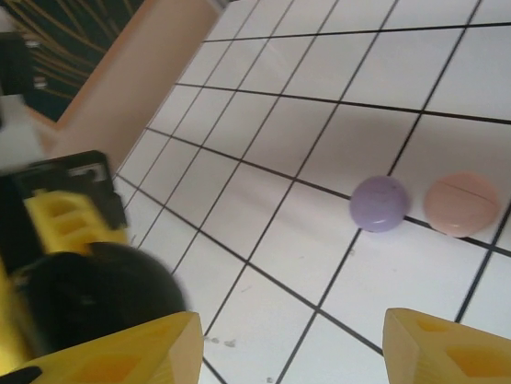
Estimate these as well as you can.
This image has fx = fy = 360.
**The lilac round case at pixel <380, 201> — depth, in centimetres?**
29.3 centimetres, roughly.

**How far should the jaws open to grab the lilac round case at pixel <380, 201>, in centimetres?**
4.7 centimetres or so.

